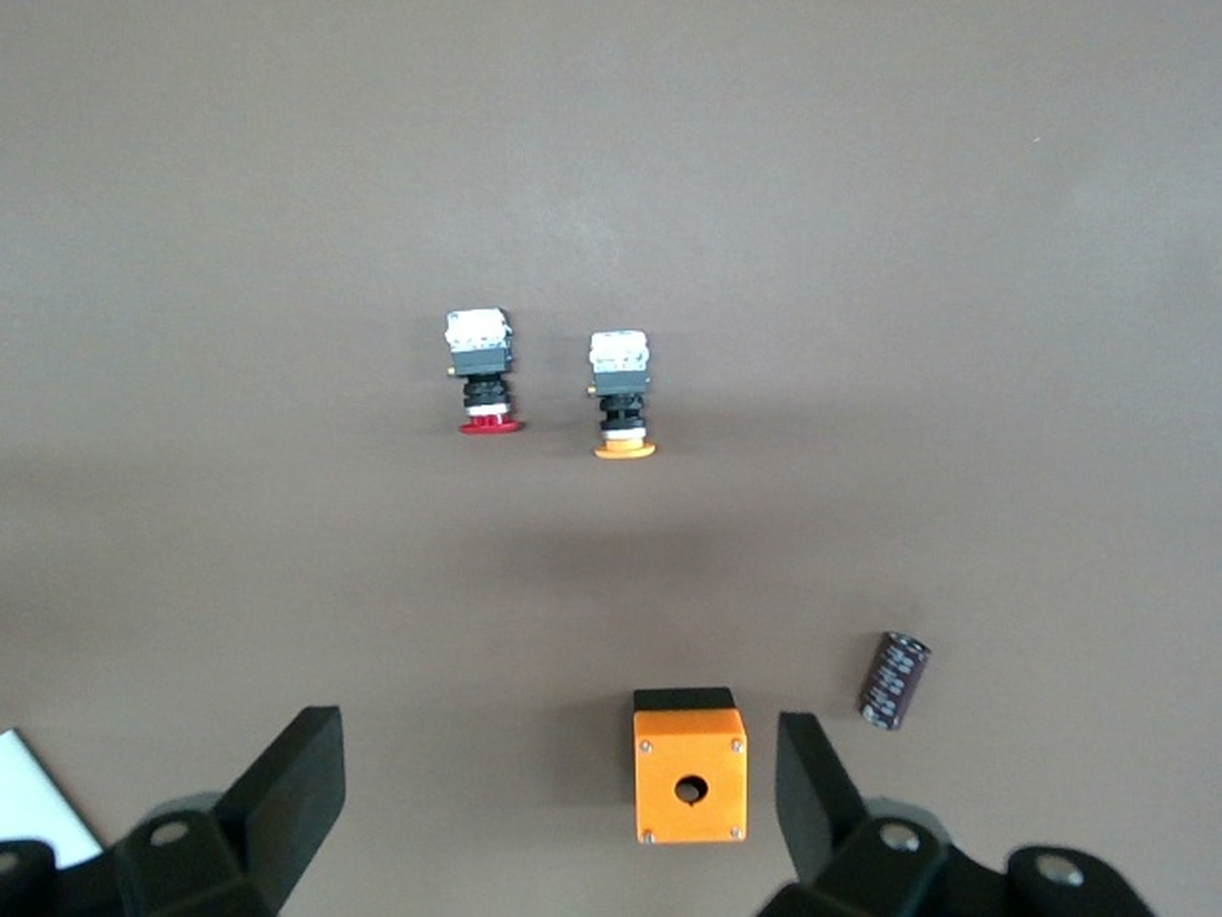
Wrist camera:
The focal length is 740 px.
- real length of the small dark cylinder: 0.07 m
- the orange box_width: 0.07 m
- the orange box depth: 0.48 m
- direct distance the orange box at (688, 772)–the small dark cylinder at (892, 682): 0.16 m
